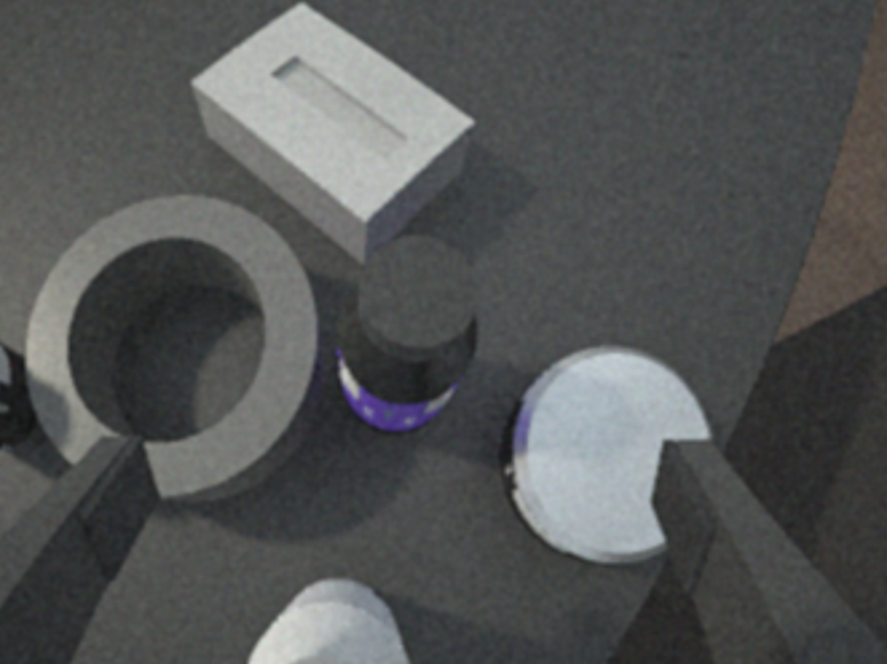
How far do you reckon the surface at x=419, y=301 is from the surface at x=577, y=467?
10.4 centimetres
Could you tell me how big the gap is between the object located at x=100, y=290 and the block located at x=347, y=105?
2.8 centimetres
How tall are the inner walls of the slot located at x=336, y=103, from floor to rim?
0.5 centimetres
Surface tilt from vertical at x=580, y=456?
90 deg
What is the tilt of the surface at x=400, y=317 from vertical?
90 deg
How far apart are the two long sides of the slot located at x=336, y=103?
1.5 centimetres
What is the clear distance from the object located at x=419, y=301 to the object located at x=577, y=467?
2.7 centimetres
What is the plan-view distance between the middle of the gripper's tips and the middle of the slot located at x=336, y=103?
16.0 centimetres
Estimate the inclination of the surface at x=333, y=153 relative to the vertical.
90 deg
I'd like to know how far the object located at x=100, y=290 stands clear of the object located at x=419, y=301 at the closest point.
0.8 centimetres
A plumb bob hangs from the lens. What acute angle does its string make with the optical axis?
19 deg
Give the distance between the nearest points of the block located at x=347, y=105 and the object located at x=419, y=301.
3.4 centimetres
